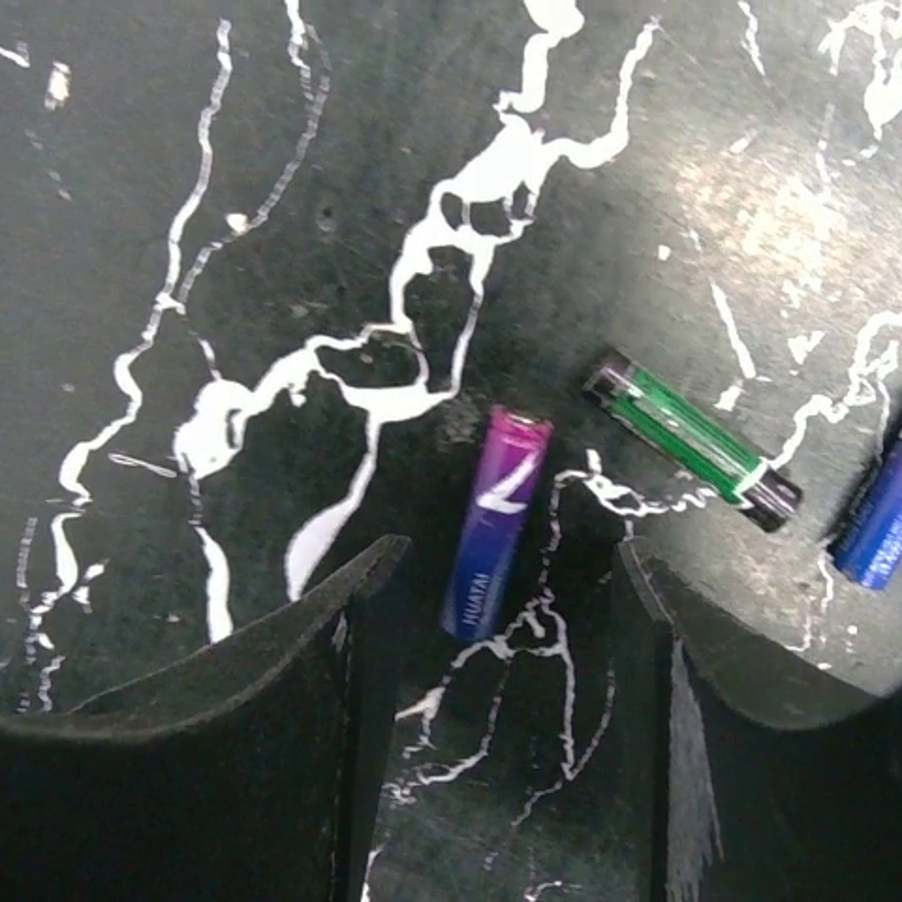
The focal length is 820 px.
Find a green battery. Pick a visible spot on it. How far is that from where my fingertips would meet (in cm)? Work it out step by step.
Where the fingertips would meet: pixel (506, 556), depth ≈ 14.9 cm
Green battery: pixel (622, 386), depth ≈ 13.9 cm
Forward = object depth - fingertip depth = 13.9 - 14.9 = -1.0 cm
Right of the fingertips ≈ 2.0 cm
Down from the fingertips ≈ -3.0 cm
Straight-line distance = √(forward² + right² + down²) = √((-1.0)² + 2.0² + (-3.0)²) = 3.7 cm
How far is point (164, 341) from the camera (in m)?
0.15
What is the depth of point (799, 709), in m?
0.07
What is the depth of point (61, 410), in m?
0.15
